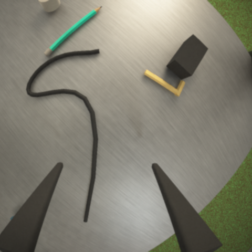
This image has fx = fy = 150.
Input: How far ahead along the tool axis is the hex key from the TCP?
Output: 53 millimetres.
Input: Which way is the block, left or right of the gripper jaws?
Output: Right.
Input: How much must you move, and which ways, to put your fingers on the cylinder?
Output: Left: 79 millimetres; up: 196 millimetres; forward: 75 millimetres.
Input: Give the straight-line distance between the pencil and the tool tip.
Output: 171 millimetres.
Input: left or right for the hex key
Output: Right.
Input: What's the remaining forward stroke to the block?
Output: 42 millimetres.
